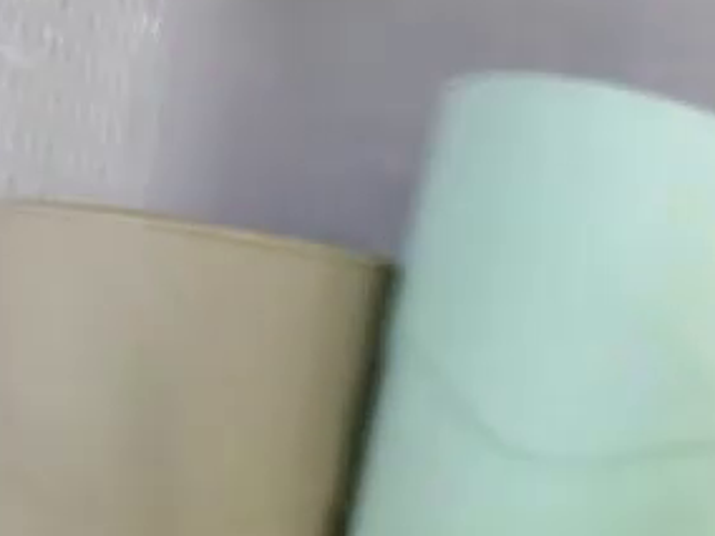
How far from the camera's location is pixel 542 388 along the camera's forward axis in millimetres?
131

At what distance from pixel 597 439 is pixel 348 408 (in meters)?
0.05

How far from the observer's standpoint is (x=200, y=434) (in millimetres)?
138

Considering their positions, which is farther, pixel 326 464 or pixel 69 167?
pixel 69 167

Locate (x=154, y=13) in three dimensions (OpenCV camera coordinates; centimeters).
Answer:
(-6.0, -7.5, 25.6)

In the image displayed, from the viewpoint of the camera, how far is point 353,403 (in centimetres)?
15.9

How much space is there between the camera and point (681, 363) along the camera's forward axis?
12.6cm

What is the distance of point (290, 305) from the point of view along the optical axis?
14.5 cm

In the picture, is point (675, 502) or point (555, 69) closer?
point (675, 502)

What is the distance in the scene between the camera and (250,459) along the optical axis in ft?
0.47

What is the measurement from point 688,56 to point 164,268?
0.15 meters

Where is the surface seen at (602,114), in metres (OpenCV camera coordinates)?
(0.035, -0.023, 0.130)

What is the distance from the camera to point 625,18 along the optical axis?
224mm

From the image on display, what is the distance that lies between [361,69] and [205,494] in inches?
5.30

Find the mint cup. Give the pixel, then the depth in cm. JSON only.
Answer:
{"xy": [630, 464], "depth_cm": 12.7}

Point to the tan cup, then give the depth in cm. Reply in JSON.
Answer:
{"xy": [142, 436], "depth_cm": 13.5}

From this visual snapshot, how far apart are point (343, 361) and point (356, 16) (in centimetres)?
12.1

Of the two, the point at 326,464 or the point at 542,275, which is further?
the point at 326,464

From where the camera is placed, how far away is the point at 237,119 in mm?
244
